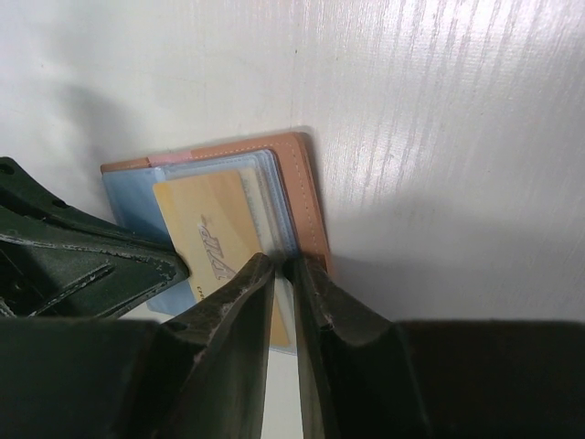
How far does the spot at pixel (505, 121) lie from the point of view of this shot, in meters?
about 0.095 m
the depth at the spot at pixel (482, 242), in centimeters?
about 10.8 cm
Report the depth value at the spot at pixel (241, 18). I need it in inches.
about 5.3 in
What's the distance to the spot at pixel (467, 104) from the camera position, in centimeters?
about 9.9 cm
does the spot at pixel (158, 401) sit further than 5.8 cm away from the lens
no
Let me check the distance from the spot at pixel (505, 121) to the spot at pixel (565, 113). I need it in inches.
about 0.5 in
